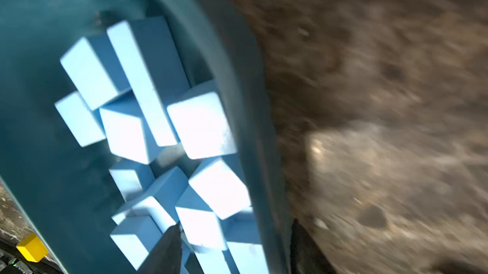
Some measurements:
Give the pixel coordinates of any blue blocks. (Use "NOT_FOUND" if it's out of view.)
[151, 100]
